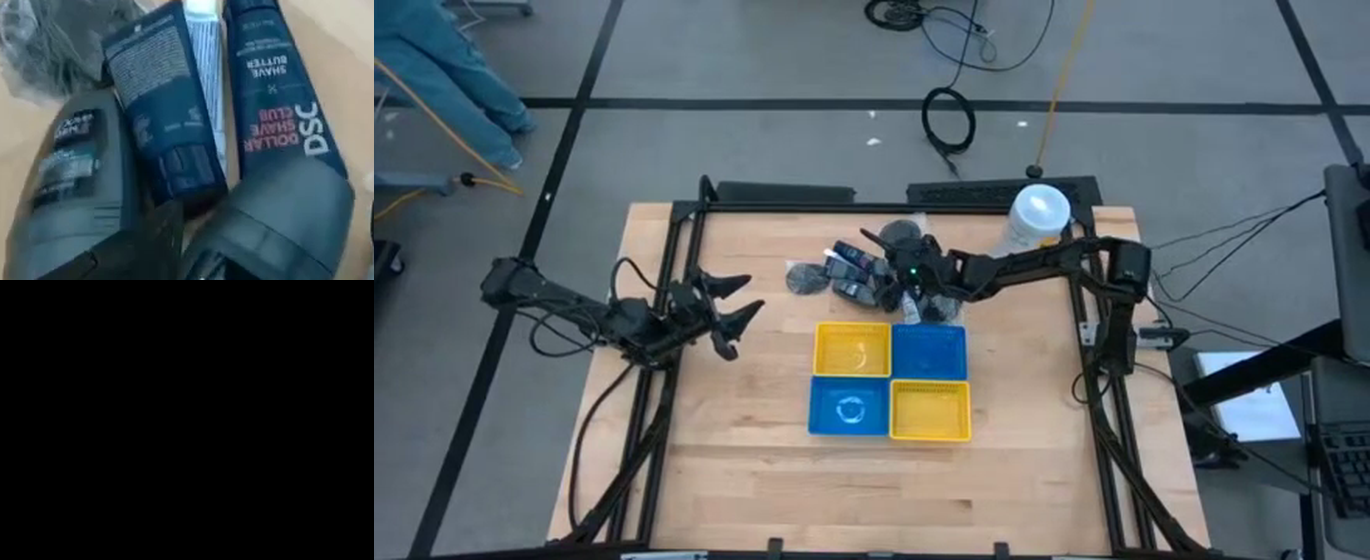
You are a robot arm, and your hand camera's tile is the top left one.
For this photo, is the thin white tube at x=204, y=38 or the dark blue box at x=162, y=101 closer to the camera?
The dark blue box.
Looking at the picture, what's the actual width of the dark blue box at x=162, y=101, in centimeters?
3.2 cm.
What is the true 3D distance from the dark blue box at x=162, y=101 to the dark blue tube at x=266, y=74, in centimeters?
4.9 cm.
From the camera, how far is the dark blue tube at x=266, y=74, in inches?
7.2 in.
